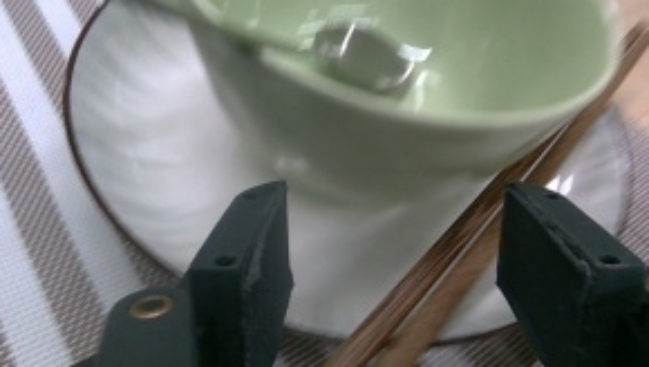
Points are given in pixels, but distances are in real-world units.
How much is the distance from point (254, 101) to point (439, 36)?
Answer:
107mm.
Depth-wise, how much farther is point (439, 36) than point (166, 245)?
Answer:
43mm.
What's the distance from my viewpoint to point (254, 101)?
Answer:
111mm.
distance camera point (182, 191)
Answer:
163mm.
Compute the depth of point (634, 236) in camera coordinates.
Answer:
181mm.
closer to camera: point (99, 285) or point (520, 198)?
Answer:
Point (520, 198).
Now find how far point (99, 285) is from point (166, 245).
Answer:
21mm.
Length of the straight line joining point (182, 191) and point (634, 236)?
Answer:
169mm.
